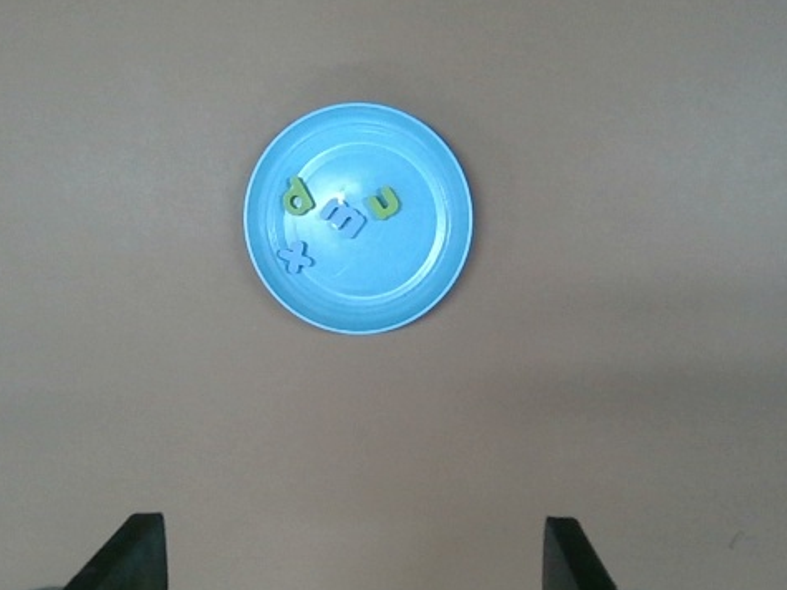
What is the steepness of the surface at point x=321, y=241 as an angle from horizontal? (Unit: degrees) 1°.
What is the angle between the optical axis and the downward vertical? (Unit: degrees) 6°.
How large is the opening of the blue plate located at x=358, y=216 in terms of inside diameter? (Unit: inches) 7 inches.
